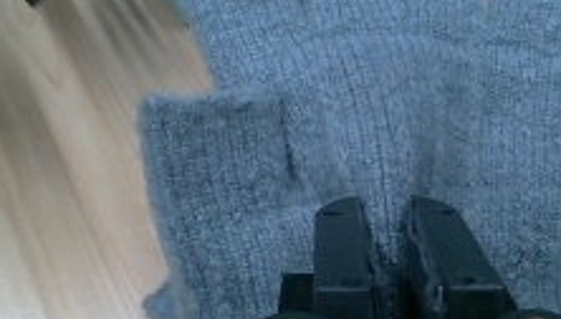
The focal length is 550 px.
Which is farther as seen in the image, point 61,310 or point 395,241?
point 61,310

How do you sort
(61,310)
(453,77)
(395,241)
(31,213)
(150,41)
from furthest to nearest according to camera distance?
(150,41) > (31,213) > (61,310) > (453,77) > (395,241)

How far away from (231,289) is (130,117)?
6.15 inches

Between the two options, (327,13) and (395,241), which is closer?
(395,241)

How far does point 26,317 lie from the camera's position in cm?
21.0

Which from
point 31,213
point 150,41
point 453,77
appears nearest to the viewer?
point 453,77

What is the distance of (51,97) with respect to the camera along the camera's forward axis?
0.882 feet

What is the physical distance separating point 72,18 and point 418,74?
0.744 ft

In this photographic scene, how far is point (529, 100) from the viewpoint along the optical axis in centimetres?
12.4

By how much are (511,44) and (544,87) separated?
0.044 feet

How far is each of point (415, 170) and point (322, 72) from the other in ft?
0.106

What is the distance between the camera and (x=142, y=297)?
20.7 cm

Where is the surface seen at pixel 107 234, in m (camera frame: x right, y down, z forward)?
(-0.068, 0.030, 0.224)

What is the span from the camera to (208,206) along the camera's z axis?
0.395 feet

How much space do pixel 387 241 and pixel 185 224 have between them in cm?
4.4

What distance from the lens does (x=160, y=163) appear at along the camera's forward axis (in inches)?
4.73

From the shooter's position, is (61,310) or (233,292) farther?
(61,310)

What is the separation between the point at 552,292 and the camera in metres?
0.113

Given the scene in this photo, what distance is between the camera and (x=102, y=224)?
227mm

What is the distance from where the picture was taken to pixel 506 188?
0.120 meters

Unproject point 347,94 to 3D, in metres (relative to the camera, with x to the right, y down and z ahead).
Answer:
(0.015, -0.014, 0.120)

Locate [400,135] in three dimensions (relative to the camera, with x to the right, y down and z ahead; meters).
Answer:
(0.025, -0.005, 0.112)

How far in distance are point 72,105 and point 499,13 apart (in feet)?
0.649
